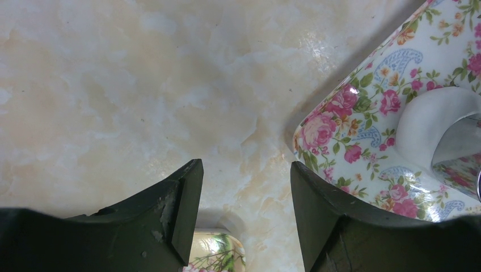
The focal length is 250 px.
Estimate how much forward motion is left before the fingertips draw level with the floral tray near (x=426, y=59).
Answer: Around 0.088 meters
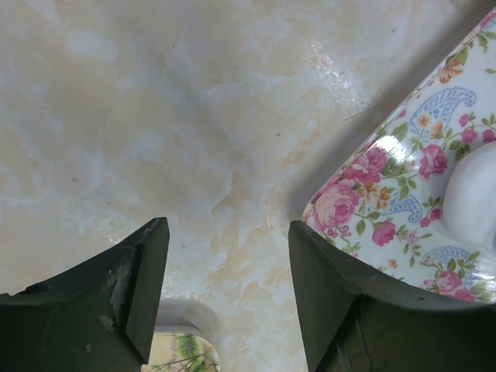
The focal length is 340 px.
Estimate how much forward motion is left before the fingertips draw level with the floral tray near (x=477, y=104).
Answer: Around 0.077 meters
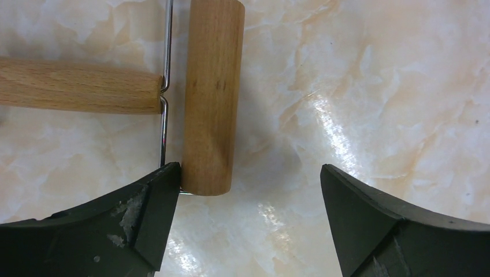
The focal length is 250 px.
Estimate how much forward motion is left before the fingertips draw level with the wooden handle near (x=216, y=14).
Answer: Around 0.050 meters
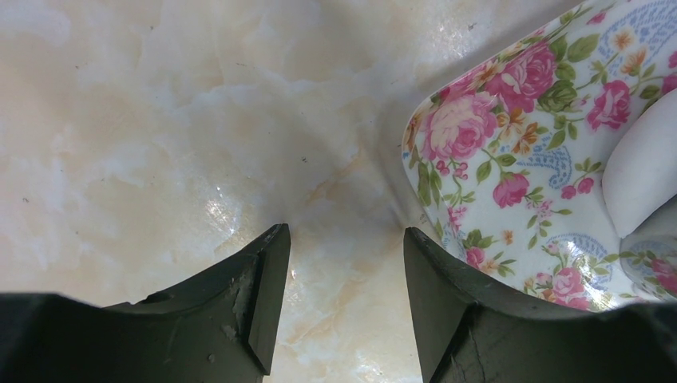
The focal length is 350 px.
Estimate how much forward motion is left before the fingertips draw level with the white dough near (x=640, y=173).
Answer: Around 0.009 meters
